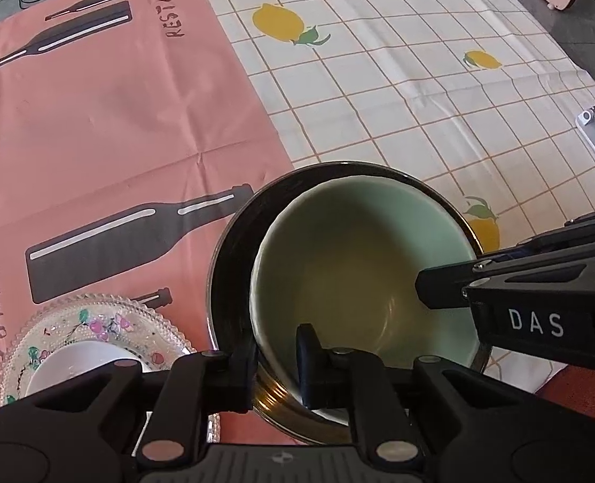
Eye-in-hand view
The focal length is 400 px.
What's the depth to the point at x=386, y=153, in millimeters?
About 299 millimeters
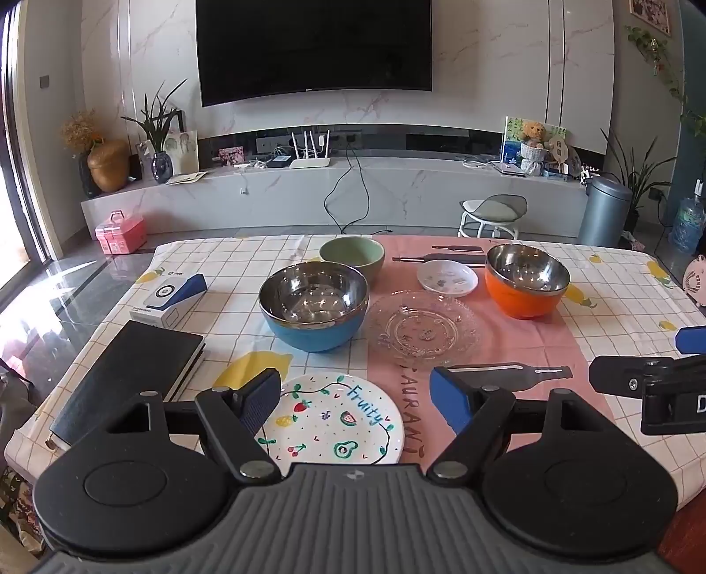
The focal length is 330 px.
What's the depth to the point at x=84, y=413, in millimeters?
About 260 millimeters
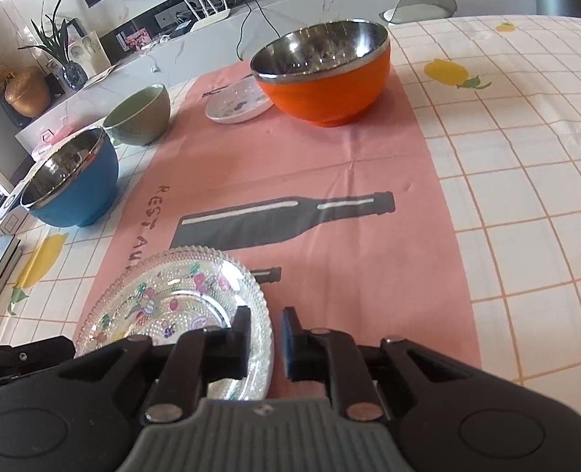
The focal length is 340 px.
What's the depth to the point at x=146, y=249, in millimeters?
About 272 millimeters
